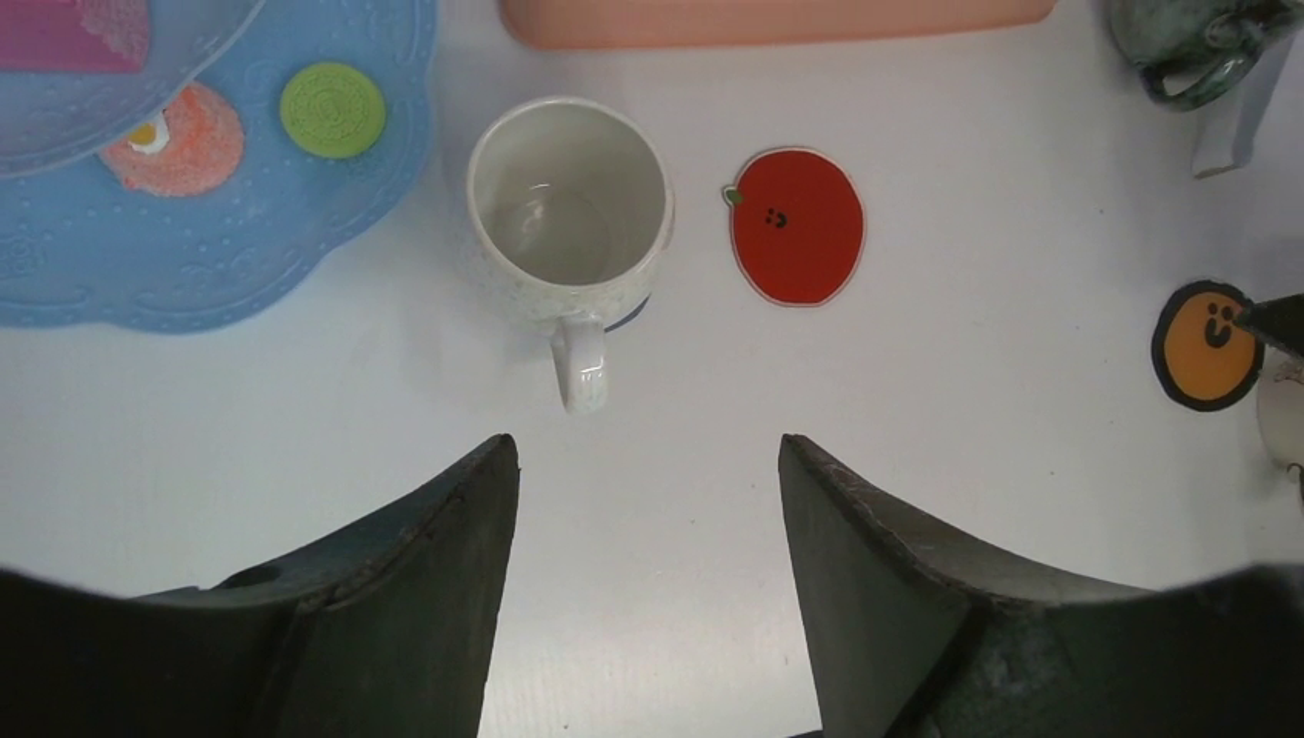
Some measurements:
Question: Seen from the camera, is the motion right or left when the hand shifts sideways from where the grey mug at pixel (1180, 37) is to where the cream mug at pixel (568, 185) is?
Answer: Left.

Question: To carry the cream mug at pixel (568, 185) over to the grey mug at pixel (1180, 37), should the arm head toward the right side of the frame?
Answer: Yes.

